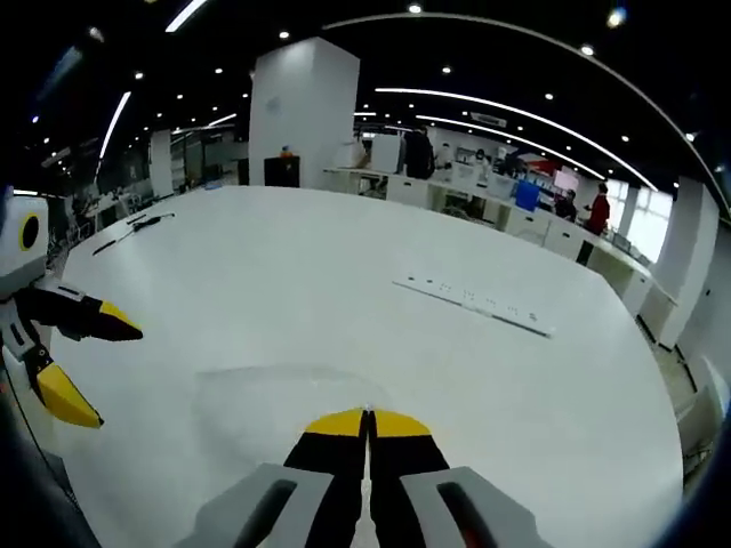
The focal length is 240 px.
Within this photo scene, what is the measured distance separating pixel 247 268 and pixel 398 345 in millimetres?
310

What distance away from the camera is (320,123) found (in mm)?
2060

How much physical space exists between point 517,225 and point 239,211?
2.046m

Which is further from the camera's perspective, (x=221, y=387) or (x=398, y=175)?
(x=398, y=175)

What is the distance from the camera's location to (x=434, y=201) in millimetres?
2360

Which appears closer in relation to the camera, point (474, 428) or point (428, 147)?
point (474, 428)

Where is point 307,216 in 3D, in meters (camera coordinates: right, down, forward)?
(-0.179, -0.237, 0.701)

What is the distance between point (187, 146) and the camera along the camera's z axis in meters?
3.667

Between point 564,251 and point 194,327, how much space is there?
2.448 meters

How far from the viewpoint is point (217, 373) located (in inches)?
8.68

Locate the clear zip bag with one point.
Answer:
(274, 394)

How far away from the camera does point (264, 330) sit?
0.945 feet

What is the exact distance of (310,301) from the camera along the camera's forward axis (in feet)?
1.140

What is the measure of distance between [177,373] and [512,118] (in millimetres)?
5821

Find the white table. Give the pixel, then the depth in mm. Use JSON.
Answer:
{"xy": [343, 262], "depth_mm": 460}

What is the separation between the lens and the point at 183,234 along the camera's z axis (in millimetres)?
557

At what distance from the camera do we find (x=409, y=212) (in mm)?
841

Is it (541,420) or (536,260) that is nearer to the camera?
(541,420)

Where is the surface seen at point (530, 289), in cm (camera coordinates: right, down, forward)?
(36.1, -0.9, 44.3)
